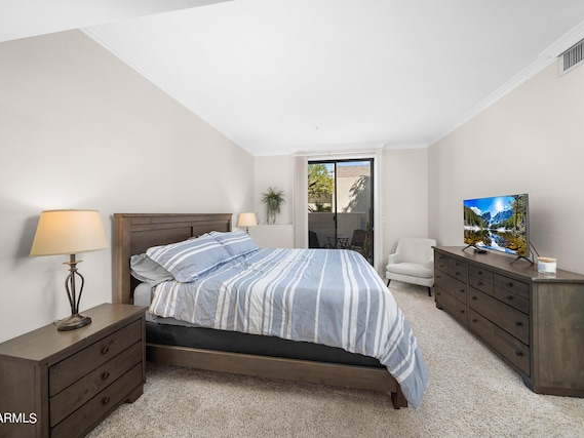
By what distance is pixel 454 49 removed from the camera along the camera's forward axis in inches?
79.2

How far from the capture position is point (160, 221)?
93.5 inches

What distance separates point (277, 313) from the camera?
1675 mm

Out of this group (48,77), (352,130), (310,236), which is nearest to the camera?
(48,77)

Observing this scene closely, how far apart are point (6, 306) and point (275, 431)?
5.48 ft

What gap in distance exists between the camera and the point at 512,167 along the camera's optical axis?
2519mm

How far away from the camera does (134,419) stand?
1.51 metres

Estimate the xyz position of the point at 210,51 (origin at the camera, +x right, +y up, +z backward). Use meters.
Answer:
(-0.68, 1.41, -2.01)

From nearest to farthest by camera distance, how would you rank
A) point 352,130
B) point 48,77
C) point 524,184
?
point 48,77
point 524,184
point 352,130

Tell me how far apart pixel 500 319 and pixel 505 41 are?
7.53ft

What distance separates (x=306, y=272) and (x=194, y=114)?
2425mm

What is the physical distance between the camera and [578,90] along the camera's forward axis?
6.09ft

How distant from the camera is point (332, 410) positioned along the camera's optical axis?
1575 mm

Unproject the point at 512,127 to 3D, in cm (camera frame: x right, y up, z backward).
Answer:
(232, 96, -252)

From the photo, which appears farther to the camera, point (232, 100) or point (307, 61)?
point (232, 100)

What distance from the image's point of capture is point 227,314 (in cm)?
174

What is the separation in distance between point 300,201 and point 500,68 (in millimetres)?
3530

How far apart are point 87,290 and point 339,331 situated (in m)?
1.83

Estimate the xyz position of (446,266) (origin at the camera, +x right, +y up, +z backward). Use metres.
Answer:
(1.95, -0.59, -3.01)

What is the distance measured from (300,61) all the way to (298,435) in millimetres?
2793

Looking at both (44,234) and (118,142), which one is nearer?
(44,234)

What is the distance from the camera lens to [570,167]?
1.92 meters

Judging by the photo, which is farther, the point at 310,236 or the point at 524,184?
the point at 310,236
